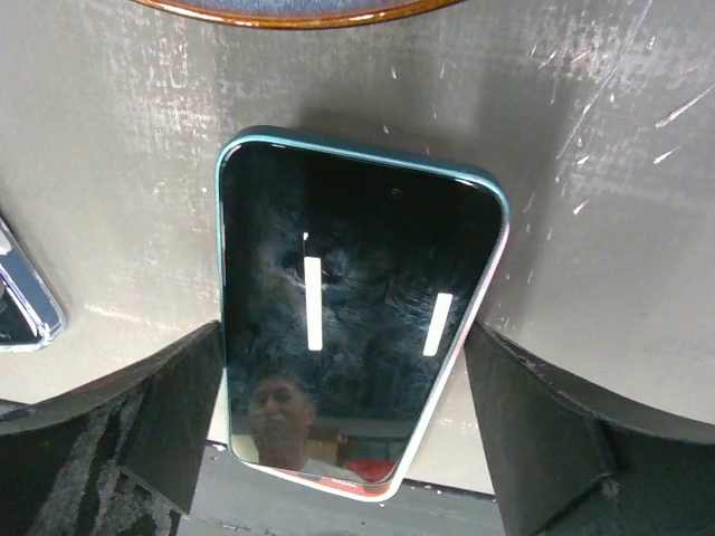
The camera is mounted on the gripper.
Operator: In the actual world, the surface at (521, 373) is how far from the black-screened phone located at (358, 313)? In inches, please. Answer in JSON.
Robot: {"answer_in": 1.8}
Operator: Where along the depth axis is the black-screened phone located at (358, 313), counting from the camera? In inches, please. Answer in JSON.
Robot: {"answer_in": 4.9}
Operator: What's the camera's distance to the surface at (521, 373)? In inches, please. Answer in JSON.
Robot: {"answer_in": 3.9}
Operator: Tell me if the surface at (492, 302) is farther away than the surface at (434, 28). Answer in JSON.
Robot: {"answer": true}
